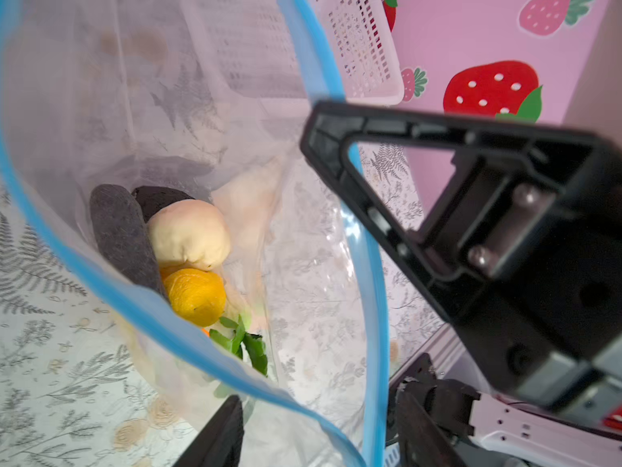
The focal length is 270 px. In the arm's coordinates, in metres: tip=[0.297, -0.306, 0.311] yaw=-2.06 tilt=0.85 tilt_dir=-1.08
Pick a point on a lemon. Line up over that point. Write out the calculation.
Lemon: pixel (194, 288)
Spot straight below the gripper: (190, 343)
Gap right in the image ≈ -0.019 m
Gap up in the image ≈ 0.053 m
Image right, in the arm's axes = (cos(yaw), sin(yaw)) = (cos(-2.06), sin(-2.06)) = (-0.470, -0.883)
Image up, in the arm's axes = (-sin(yaw), cos(yaw)) = (0.883, -0.470)
Move = gap right * image right + gap up * image up = -0.019 * (-0.470, -0.883) + 0.053 * (0.883, -0.470) = (0.056, -0.008) m
New position = tip + move = (0.297, -0.306) + (0.056, -0.008) = (0.353, -0.314) m
Length of the move = sqrt(0.056^2 + (-0.008)^2) = 0.057 m
Already lined up (within 0.02 m)? 0.057 >= 0.02, so no
